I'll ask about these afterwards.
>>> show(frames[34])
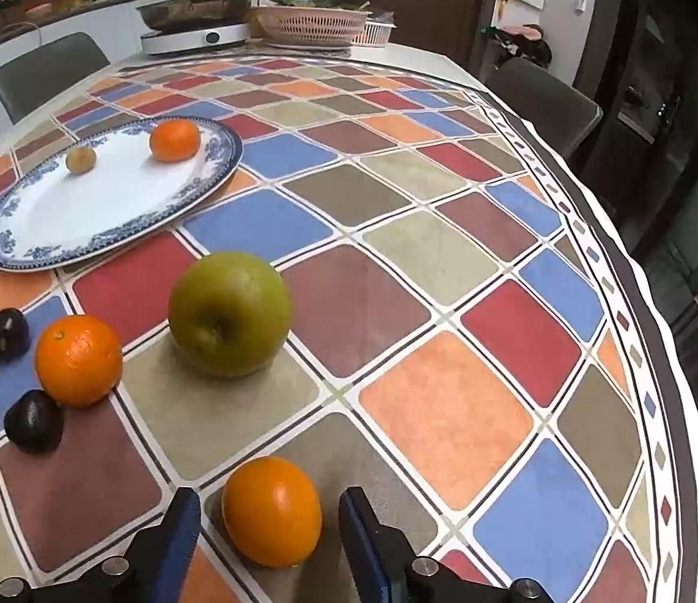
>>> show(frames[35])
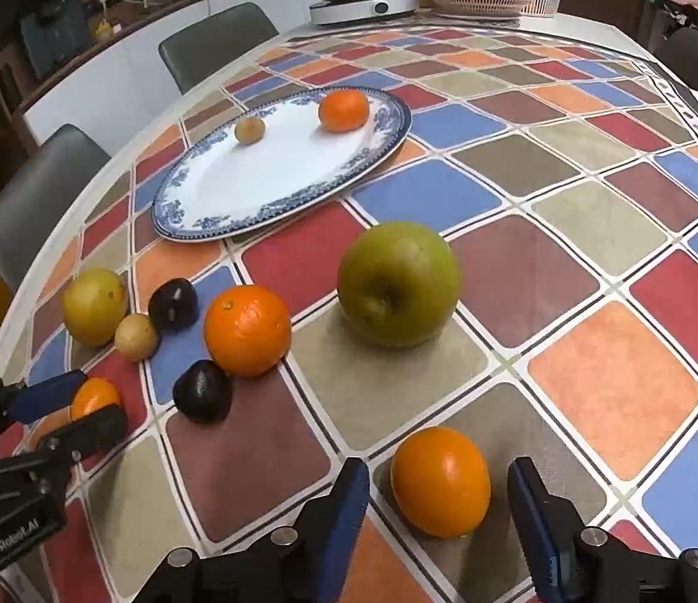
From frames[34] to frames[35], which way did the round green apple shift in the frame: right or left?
right
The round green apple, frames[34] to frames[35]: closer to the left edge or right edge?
right edge
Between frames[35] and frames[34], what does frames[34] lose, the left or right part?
left
